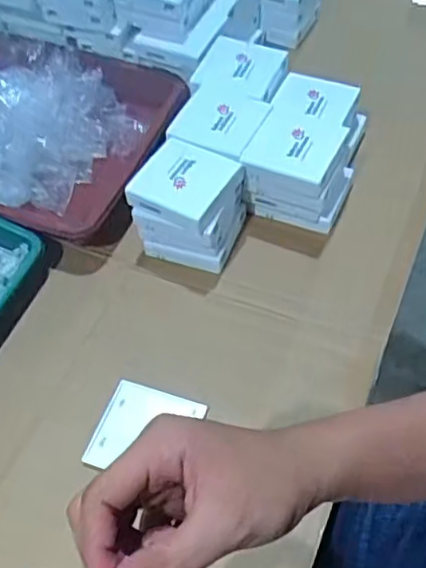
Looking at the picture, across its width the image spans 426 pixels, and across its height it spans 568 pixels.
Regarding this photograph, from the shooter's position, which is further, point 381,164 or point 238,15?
point 381,164

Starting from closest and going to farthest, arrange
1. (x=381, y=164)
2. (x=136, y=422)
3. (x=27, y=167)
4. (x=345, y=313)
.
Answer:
1. (x=136, y=422)
2. (x=345, y=313)
3. (x=27, y=167)
4. (x=381, y=164)

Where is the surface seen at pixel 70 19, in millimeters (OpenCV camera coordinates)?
(-160, -293, 734)

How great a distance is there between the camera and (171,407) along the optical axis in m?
0.55

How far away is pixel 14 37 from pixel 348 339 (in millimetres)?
540

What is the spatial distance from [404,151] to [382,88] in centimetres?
18.8

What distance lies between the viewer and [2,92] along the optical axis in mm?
716

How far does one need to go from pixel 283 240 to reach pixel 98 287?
20.4cm

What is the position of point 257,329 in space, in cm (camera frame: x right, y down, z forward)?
(4.3, 4.6, 60.5)

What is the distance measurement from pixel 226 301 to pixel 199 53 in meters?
0.28

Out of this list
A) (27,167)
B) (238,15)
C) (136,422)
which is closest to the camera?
(136,422)

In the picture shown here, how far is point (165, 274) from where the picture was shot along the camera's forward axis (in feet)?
2.11

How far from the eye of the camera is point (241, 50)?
2.289ft

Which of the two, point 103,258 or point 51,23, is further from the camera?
point 51,23

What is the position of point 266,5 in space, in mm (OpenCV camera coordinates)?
(64, -329, 789)

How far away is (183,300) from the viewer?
24.40 inches

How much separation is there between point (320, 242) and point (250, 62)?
20.3 centimetres

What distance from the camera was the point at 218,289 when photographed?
0.63 meters

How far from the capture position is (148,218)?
608 millimetres

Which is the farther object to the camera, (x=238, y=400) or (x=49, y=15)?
(x=49, y=15)

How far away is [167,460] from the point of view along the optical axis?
0.29 meters

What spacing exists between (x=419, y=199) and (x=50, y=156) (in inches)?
32.12

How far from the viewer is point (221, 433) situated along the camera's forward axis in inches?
12.36
